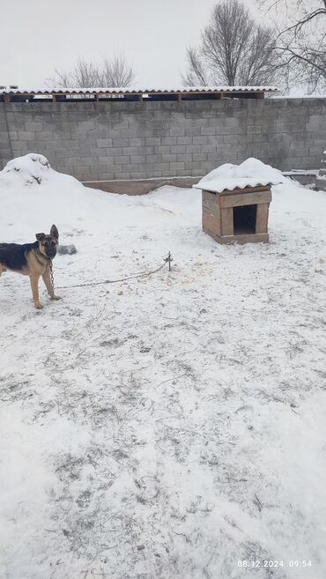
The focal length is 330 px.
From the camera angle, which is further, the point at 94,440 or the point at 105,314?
the point at 105,314

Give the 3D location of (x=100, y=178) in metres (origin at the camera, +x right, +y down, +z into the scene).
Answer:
(-1.99, -3.55, 10.70)

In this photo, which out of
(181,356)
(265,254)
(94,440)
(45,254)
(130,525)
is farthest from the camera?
(265,254)

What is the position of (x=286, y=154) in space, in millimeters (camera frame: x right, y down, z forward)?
(4159, -4529, 11242)

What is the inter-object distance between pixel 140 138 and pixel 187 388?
9.55 meters

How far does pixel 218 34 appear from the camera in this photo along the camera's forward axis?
2386 centimetres

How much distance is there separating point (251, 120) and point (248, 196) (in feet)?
21.1

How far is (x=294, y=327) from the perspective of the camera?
3.60 metres

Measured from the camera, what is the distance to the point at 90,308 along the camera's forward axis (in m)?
4.23

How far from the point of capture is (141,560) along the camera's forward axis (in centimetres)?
166

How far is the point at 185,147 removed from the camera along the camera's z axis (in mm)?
10797

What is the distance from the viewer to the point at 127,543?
67.9 inches

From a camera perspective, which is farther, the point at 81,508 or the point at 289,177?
the point at 289,177

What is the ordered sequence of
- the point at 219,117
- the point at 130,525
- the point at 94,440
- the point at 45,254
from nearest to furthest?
1. the point at 130,525
2. the point at 94,440
3. the point at 45,254
4. the point at 219,117

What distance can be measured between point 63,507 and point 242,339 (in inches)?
86.1

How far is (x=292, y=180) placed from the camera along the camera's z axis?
441 inches

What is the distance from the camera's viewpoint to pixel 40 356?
3299 mm

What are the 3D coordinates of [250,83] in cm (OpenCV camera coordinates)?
(657, -1544, 2506)

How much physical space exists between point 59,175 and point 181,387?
790cm

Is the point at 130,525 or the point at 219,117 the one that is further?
the point at 219,117

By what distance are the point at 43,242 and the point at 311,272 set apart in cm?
379

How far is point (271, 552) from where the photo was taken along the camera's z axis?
167 centimetres

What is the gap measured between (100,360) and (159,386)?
0.71 m
